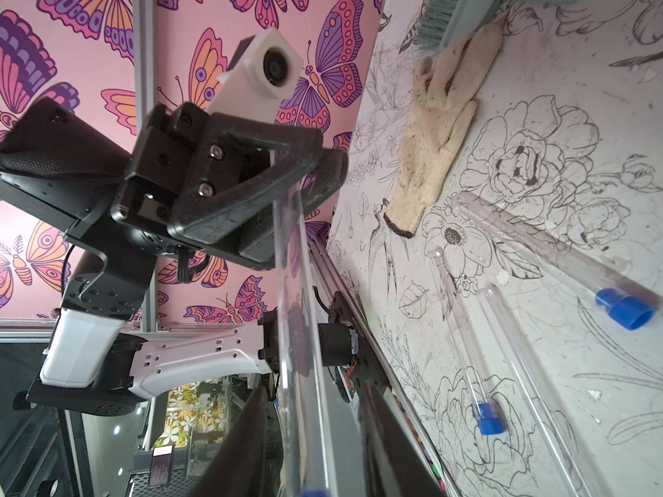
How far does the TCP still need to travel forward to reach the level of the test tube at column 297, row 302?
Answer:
About 20 mm along the axis.
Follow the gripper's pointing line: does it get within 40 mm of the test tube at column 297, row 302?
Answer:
yes
